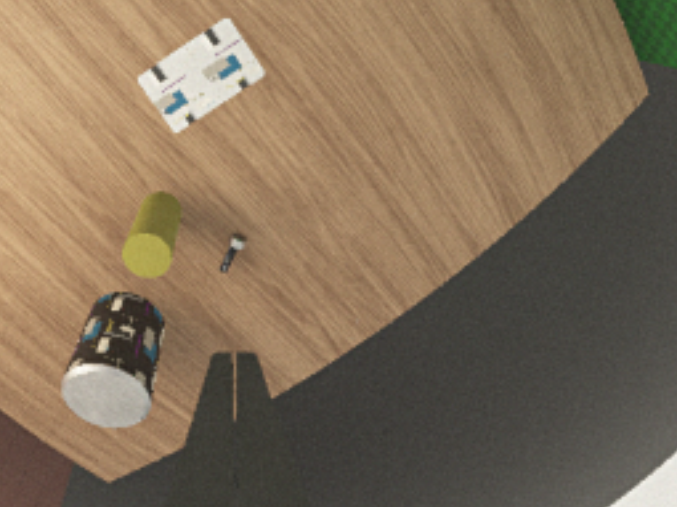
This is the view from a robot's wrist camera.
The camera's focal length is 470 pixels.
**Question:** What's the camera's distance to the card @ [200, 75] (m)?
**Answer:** around 0.323 metres

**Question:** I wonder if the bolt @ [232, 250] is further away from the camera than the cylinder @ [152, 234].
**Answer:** yes

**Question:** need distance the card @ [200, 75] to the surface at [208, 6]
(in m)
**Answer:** around 0.054 metres

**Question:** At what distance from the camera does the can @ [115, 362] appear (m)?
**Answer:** around 0.317 metres

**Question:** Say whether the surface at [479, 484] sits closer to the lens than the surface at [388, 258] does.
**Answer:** no

